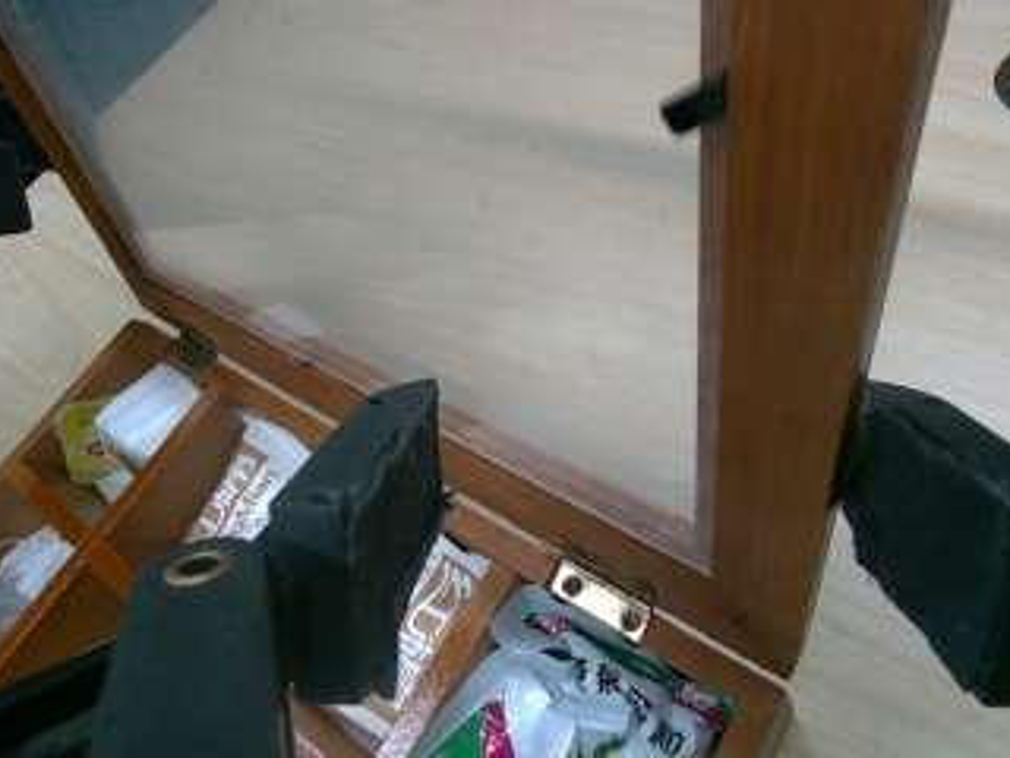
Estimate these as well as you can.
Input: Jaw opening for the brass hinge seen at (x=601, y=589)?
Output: Close to 11mm.
